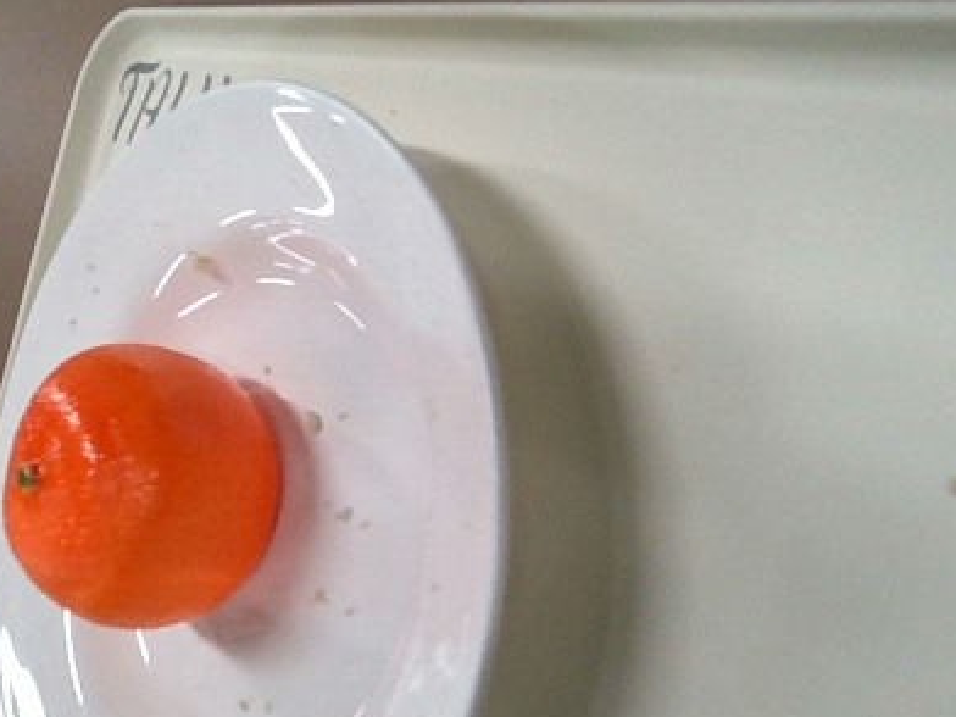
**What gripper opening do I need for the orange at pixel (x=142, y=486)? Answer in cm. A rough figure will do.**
6 centimetres

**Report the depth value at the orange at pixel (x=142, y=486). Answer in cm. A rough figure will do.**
21 centimetres

